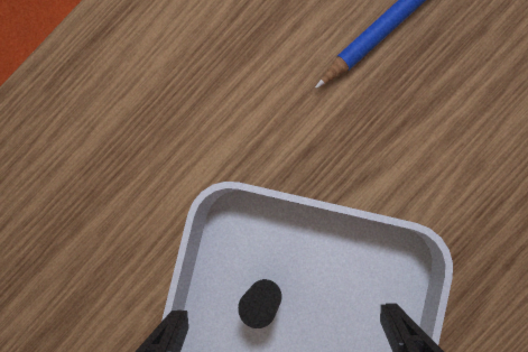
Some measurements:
left or right from the jaws to the pen:
right
nearest to gripper (the tray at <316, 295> | the cap):
the cap
in-plane offset from the gripper's centerline to pixel <351, 153>:
right 39 mm, up 40 mm
tool tip to pixel <33, 181> along axis:
115 mm
pixel <248, 280> lateral position vs fingertips:
left 19 mm
